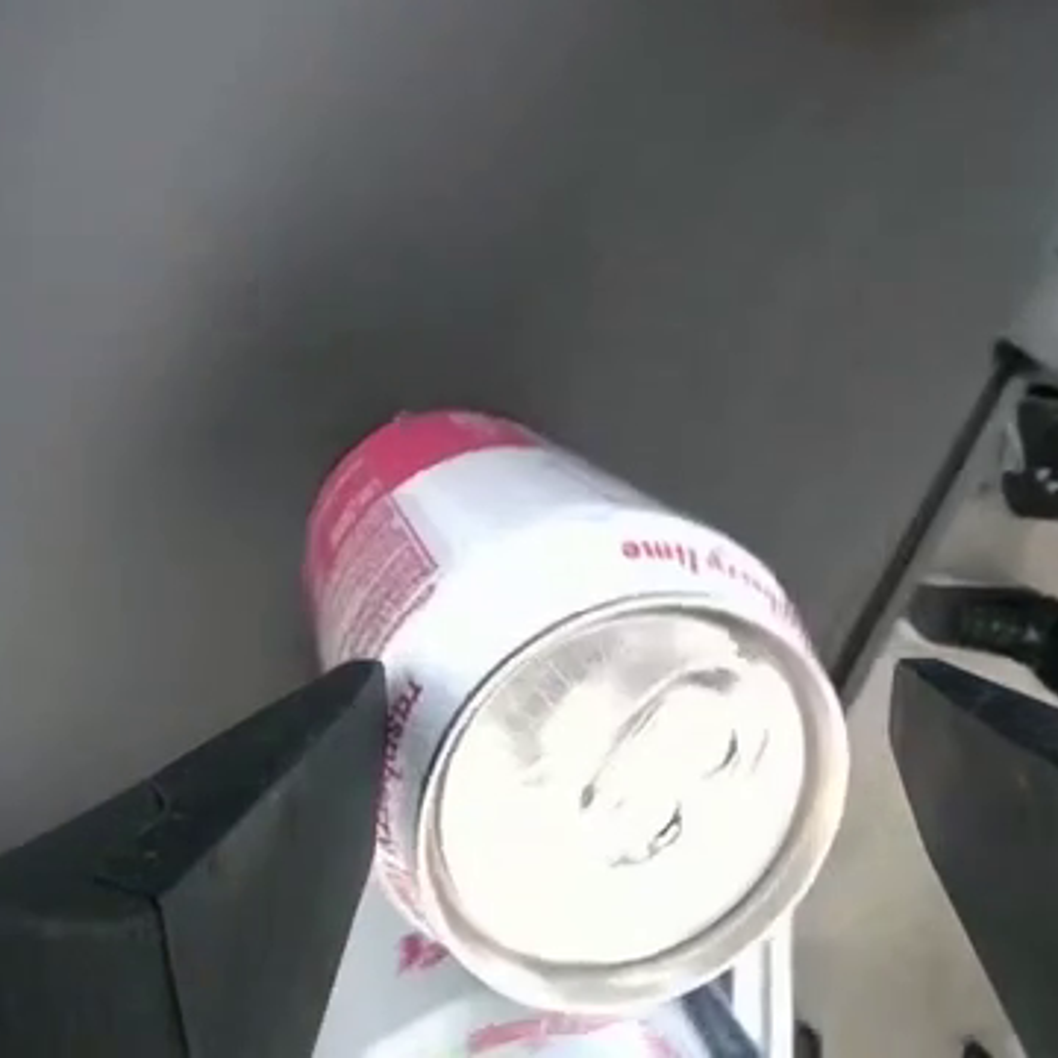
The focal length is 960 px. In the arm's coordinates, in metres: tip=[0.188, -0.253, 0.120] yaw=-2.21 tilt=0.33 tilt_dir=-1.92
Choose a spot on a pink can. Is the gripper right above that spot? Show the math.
Pink can: pixel (571, 721)
Where the gripper would land: (623, 690)
Offset right in the image: about -0.007 m
Offset up in the image: about -0.003 m
Image right, in the arm's axes = (cos(yaw), sin(yaw)) = (cos(-2.21), sin(-2.21)) = (-0.597, -0.803)
Image up, in the arm's axes = (-sin(yaw), cos(yaw)) = (0.803, -0.597)
Move = offset right * image right + offset up * image up = -0.007 * (-0.597, -0.803) + (-0.003) * (0.803, -0.597) = (0.002, 0.007) m
New position = tip + move = (0.188, -0.253) + (0.002, 0.007) = (0.190, -0.246) m
Distance to move = sqrt(0.002^2 + 0.007^2) = 0.007 m
Lined up (within 0.02 m)? 0.007 < 0.02, so yes
